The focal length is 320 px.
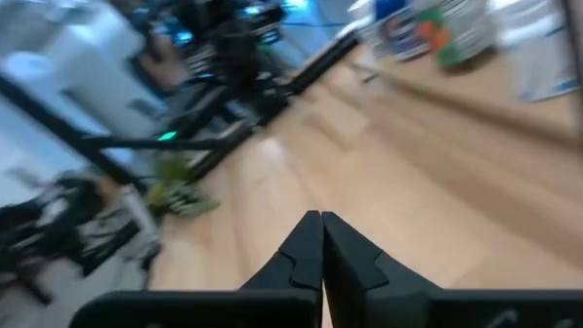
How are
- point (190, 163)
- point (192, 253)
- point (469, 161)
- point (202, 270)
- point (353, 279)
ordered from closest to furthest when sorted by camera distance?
1. point (353, 279)
2. point (469, 161)
3. point (202, 270)
4. point (192, 253)
5. point (190, 163)

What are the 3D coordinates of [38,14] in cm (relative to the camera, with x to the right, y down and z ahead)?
(-174.2, -103.2, 219.5)

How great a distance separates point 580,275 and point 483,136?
161mm

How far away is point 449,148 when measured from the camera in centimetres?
34.1

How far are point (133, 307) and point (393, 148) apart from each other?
1.301 ft

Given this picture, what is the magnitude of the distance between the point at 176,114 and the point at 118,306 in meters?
1.182

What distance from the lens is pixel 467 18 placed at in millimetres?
295

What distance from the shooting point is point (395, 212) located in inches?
12.88

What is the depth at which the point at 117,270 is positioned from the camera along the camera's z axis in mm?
690

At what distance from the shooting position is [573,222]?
22.1 centimetres

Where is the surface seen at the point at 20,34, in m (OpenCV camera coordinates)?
(-1.856, -0.887, 2.186)

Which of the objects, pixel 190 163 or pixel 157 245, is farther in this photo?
pixel 190 163

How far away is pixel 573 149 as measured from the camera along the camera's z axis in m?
0.221

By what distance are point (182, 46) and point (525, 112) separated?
53.7cm

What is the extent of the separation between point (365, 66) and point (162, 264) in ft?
1.633

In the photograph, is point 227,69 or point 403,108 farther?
point 227,69

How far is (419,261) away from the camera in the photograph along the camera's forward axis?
0.272 meters

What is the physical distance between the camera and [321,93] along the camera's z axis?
680mm

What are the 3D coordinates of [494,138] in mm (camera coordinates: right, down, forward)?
(203, -26, 315)

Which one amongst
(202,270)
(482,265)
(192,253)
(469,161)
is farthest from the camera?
(192,253)

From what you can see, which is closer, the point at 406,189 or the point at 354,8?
the point at 406,189

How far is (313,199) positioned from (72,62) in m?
2.613

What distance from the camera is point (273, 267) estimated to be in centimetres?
6.7
